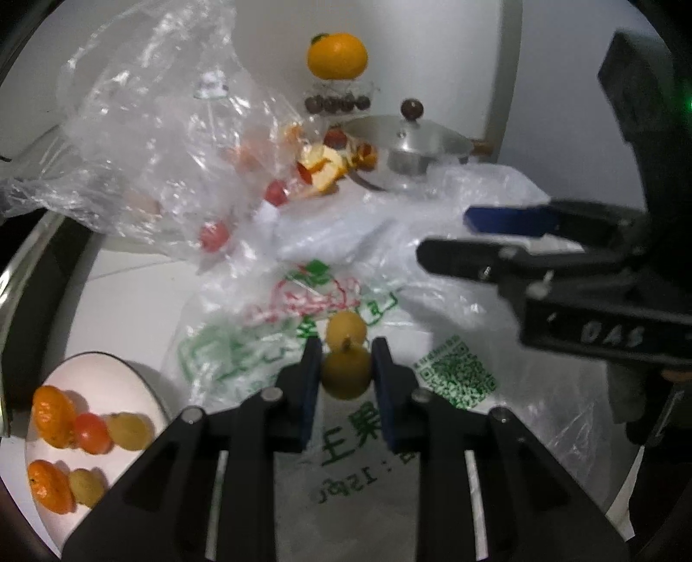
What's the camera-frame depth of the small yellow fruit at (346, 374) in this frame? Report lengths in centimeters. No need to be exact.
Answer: Looks like 10 cm.
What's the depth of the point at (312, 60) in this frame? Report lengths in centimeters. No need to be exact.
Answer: Looks like 31 cm.
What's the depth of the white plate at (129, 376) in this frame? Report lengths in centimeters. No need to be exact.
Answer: Looks like 11 cm.
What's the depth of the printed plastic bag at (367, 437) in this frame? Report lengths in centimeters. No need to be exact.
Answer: Looks like 13 cm.
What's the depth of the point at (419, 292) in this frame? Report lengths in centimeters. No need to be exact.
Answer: Looks like 19 cm.
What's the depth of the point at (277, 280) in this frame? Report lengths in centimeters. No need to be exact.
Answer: Looks like 16 cm.
